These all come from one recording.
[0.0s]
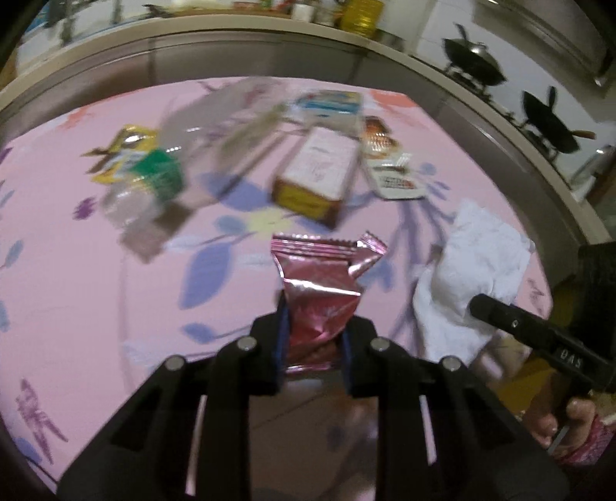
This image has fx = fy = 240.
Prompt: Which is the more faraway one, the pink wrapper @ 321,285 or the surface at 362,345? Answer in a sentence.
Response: The pink wrapper @ 321,285 is the more distant one.

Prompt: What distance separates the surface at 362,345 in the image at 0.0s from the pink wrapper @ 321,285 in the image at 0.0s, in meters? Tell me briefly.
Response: About 0.032 meters.

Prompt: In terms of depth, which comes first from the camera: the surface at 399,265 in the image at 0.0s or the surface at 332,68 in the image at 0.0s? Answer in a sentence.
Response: The surface at 399,265 in the image at 0.0s is in front.

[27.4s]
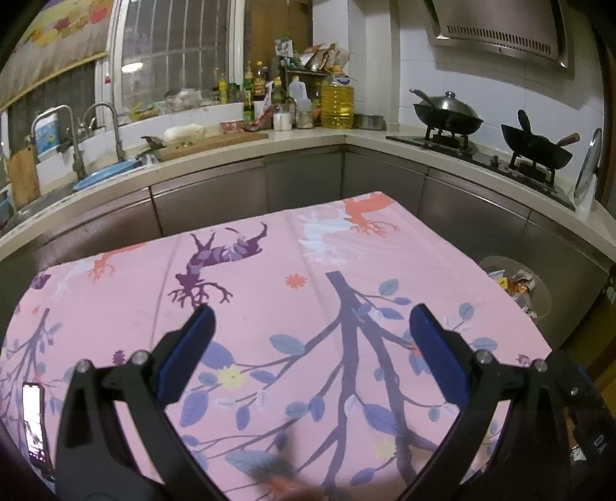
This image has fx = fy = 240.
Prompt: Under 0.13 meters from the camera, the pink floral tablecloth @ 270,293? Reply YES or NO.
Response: NO

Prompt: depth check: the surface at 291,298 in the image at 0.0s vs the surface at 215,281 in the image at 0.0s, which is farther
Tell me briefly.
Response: The surface at 215,281 in the image at 0.0s, I'd say.

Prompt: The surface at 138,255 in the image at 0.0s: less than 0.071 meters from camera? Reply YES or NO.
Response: NO

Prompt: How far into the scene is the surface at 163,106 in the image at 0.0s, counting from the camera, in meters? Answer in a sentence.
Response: That's 0.243 meters.

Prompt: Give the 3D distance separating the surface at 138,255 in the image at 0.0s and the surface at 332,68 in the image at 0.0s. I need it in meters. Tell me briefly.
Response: Just about 0.896 meters.

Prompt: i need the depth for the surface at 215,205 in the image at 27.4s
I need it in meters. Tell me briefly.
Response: Looks like 0.687 meters.

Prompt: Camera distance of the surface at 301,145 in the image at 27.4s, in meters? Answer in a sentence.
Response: That's 0.797 meters.

